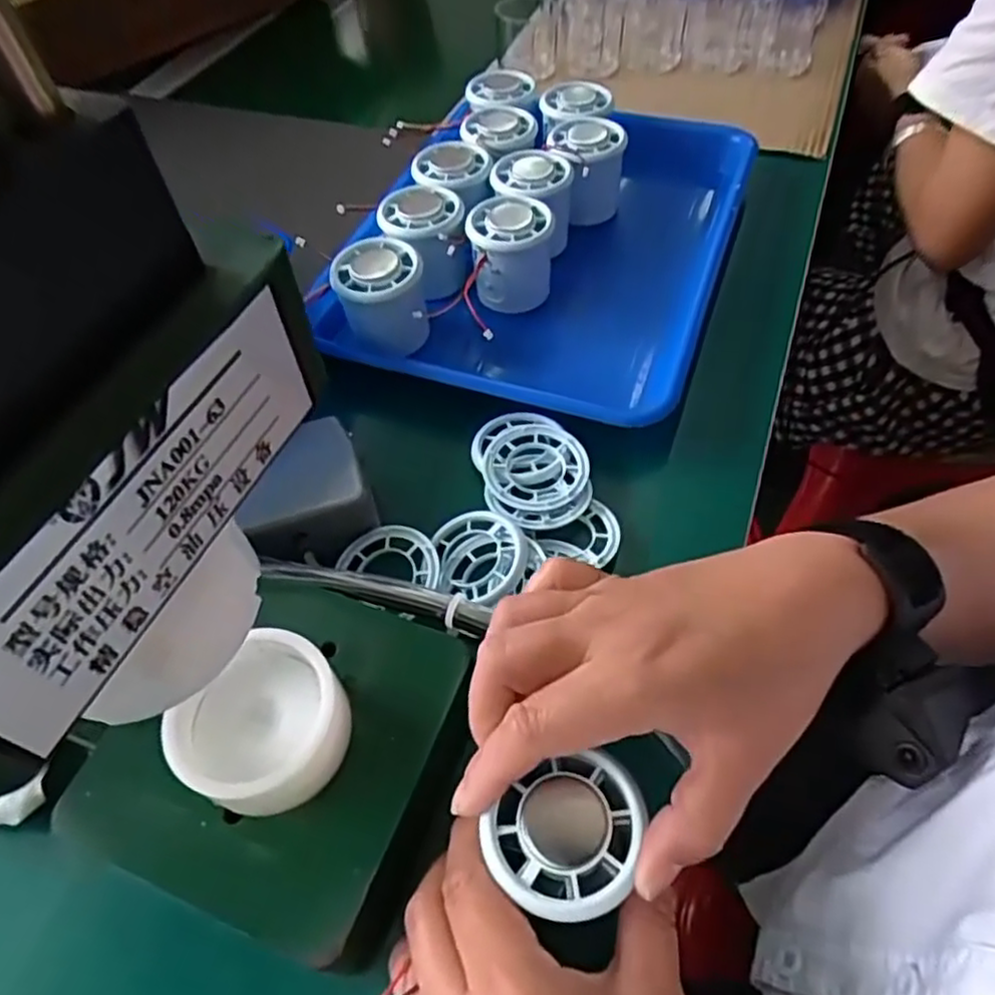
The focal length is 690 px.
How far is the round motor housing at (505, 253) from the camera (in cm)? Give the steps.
Edge pixels: (509, 195), (509, 314)
True size: about 8.0 cm
Size in the image = 314 - 195 = 119 px
Depth = focal length * true size / size in the image = 690 * 8.0 / 119 = 46.4 cm
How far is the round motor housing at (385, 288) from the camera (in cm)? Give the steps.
Edge pixels: (387, 236), (387, 350)
True size: about 7.3 cm
Size in the image = 350 - 236 = 114 px
Depth = focal length * true size / size in the image = 690 * 7.3 / 114 = 44.2 cm
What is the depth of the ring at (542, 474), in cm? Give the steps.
Edge pixels: (481, 468), (590, 468)
True size: about 5.9 cm
Size in the image = 590 - 481 = 109 px
Depth = focal length * true size / size in the image = 690 * 5.9 / 109 = 37.3 cm
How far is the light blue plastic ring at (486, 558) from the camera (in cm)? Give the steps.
Edge pixels: (487, 510), (487, 607)
True size: about 4.9 cm
Size in the image = 607 - 510 = 97 px
Depth = focal length * true size / size in the image = 690 * 4.9 / 97 = 34.9 cm
